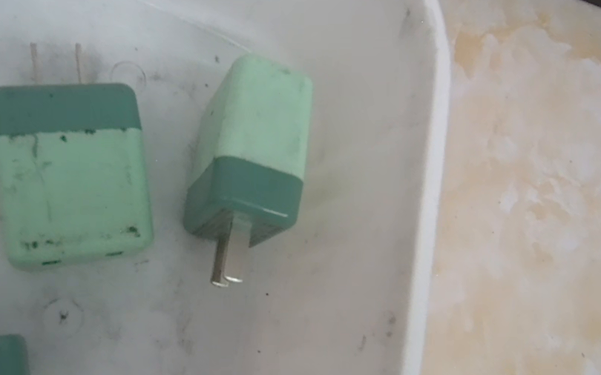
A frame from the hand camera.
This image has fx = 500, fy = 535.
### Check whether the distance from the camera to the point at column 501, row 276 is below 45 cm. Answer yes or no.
yes

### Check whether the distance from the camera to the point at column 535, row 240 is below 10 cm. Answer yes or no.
no

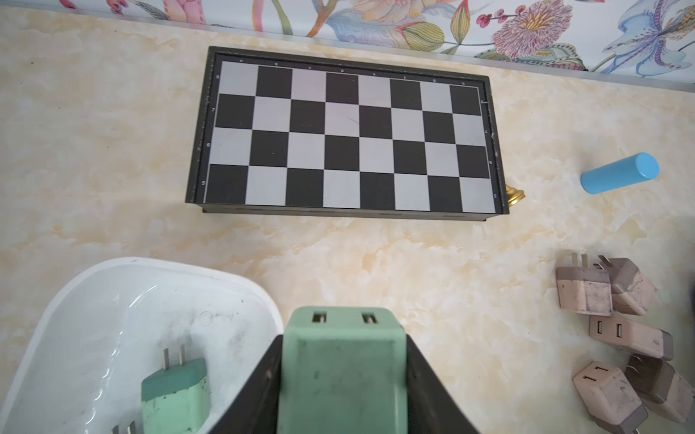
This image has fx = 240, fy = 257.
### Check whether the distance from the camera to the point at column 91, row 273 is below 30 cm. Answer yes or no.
yes

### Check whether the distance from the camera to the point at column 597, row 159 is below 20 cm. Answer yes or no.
no

